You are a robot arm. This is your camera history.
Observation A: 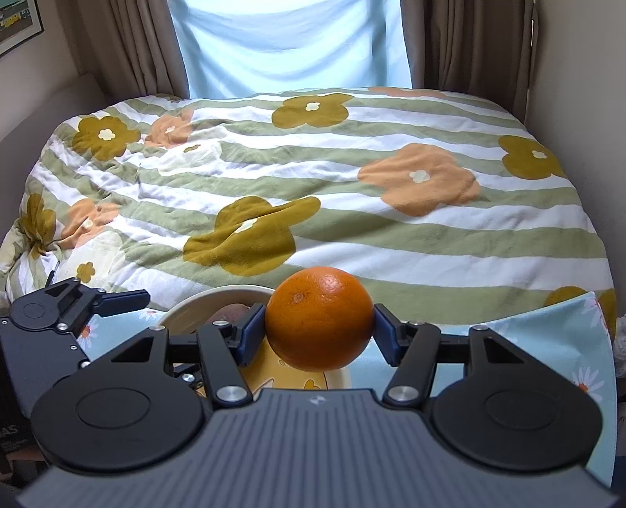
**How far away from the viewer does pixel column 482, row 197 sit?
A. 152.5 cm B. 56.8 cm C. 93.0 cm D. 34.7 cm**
B

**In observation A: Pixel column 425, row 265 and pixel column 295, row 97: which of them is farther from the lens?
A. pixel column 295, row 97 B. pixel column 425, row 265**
A

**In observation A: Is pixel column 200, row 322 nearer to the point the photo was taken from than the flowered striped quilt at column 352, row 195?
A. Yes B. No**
A

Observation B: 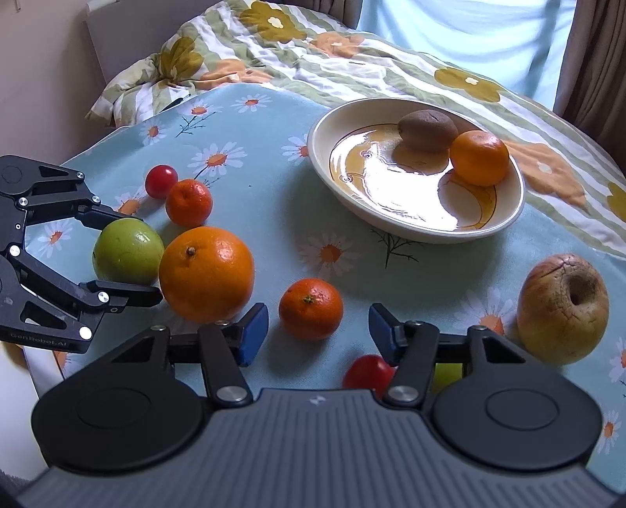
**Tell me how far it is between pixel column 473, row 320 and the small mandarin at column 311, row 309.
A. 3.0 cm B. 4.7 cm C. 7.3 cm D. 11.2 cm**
D

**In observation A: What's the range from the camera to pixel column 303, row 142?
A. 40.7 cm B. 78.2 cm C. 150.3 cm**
B

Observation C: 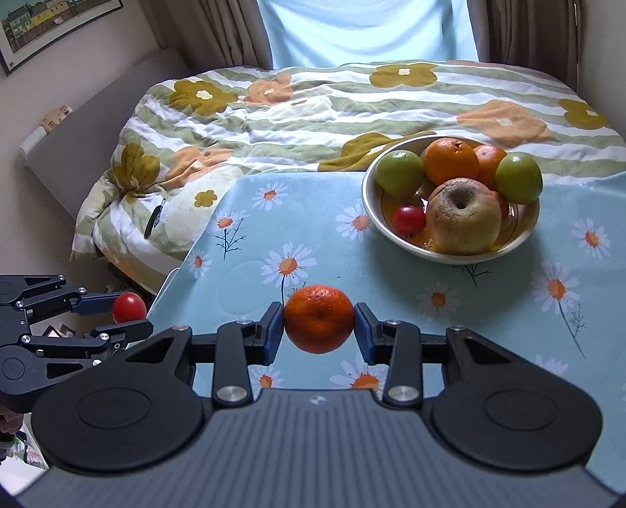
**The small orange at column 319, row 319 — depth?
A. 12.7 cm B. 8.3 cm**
A

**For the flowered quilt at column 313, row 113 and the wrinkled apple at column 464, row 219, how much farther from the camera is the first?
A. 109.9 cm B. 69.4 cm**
B

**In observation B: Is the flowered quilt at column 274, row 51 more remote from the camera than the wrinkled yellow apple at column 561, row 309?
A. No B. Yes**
B

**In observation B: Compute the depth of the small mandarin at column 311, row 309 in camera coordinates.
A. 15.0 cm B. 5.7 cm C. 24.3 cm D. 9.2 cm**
A

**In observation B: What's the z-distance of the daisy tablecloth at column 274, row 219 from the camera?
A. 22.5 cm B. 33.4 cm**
A

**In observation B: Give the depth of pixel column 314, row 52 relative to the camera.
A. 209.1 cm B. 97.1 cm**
B

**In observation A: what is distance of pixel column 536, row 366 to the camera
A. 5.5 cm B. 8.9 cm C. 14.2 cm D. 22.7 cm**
A

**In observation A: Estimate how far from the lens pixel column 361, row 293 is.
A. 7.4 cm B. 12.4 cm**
B

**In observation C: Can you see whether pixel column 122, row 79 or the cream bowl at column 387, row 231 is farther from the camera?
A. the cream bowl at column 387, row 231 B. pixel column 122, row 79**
B

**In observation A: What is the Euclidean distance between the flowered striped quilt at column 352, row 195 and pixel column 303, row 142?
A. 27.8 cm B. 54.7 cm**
A

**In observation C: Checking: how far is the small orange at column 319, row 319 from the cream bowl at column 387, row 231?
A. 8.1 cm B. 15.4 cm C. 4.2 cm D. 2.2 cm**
B

